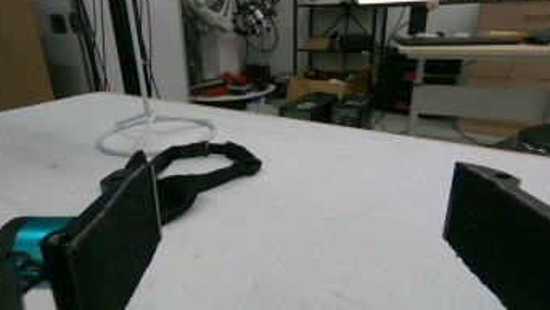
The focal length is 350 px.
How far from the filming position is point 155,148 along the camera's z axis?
0.382 meters

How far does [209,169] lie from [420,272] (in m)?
0.201

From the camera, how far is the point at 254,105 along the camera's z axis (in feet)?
9.789

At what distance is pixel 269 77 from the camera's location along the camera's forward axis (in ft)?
11.484

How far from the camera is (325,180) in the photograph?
0.302 meters

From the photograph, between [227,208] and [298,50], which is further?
[298,50]

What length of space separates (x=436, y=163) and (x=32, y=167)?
39.3 cm

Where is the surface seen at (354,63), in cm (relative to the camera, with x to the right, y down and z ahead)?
(71.2, -82.1, 318.7)

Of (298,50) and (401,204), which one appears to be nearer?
(401,204)

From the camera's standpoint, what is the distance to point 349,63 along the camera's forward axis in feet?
10.571

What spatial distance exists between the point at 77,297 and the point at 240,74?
3219mm

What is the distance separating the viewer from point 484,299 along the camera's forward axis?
6.90 inches

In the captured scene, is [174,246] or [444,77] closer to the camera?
[174,246]

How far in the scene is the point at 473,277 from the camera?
7.46 inches

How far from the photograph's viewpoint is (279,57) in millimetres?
3525

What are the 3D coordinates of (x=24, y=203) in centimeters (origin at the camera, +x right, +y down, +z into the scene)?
(-20.0, 3.9, 27.1)

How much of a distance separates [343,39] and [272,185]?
295.3 centimetres
